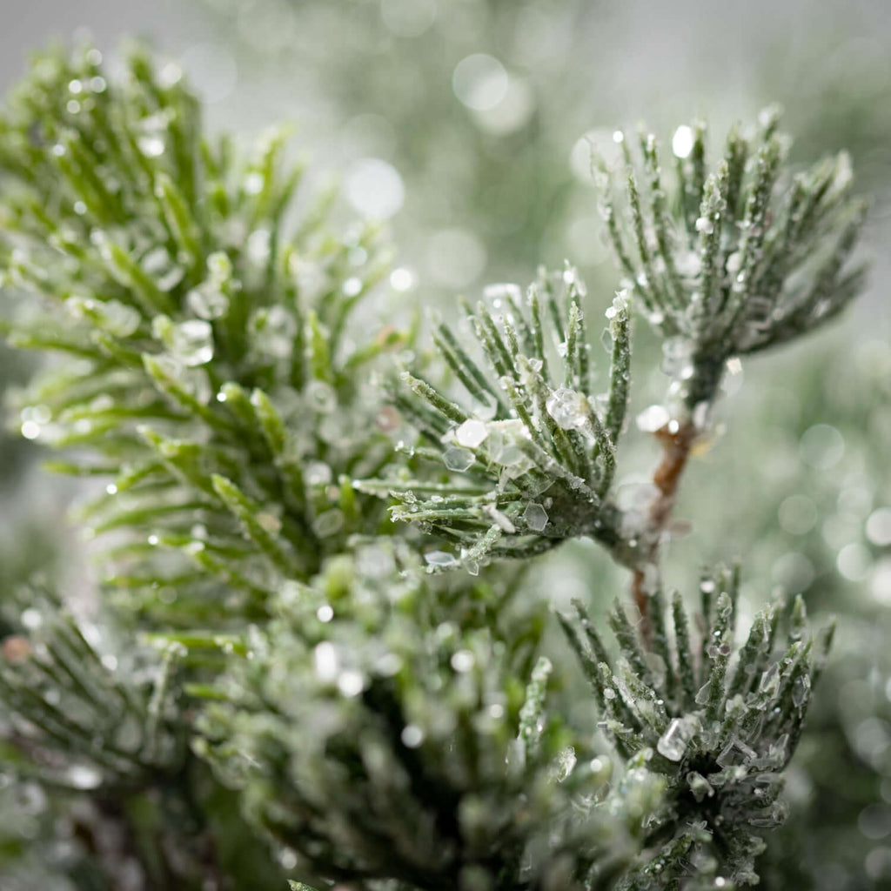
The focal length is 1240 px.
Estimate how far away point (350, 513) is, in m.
0.115
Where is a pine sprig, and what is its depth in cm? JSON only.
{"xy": [517, 429], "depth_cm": 10.2}
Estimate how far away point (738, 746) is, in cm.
10.3
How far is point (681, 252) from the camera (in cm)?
11.7
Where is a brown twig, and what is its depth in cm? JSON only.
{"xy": [661, 512], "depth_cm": 11.6}
